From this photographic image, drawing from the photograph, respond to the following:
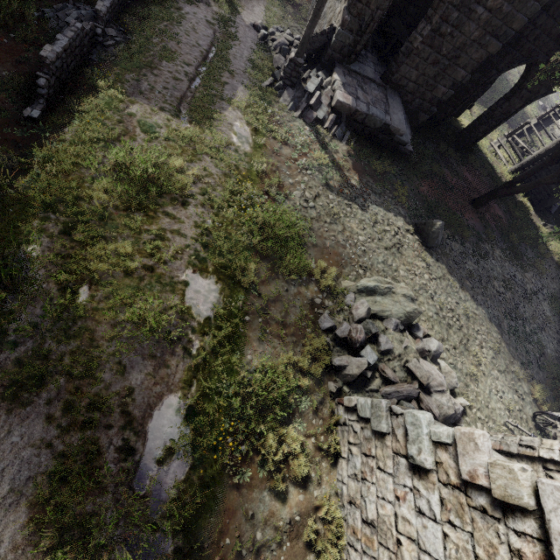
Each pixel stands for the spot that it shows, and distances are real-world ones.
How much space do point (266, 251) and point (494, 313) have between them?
9.83 m

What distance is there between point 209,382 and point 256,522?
2.49 meters

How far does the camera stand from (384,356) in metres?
7.05

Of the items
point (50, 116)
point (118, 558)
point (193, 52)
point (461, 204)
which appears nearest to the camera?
point (118, 558)

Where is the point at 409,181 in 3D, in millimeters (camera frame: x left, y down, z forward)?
(-5678, -4301, 12234)

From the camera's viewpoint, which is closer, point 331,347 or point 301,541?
point 301,541

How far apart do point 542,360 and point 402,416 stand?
10903mm

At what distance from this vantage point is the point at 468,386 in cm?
869

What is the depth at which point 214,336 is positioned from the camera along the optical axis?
231 inches

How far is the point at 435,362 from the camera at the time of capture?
7938 mm

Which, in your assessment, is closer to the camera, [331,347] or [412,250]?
[331,347]

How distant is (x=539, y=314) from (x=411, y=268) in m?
8.13

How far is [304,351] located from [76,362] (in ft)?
14.5

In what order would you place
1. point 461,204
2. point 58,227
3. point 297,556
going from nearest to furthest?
point 297,556 < point 58,227 < point 461,204

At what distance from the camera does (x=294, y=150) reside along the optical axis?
973cm

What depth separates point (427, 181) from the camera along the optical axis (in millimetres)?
13023

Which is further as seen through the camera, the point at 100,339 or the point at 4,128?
the point at 4,128

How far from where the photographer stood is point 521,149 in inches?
880

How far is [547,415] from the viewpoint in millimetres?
10055

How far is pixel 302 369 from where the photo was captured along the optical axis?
6250 millimetres

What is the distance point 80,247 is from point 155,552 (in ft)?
17.2

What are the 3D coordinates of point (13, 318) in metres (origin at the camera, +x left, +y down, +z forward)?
(4.37, 0.62, 4.60)

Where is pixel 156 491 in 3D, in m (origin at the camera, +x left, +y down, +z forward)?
(1.94, 3.31, 4.39)
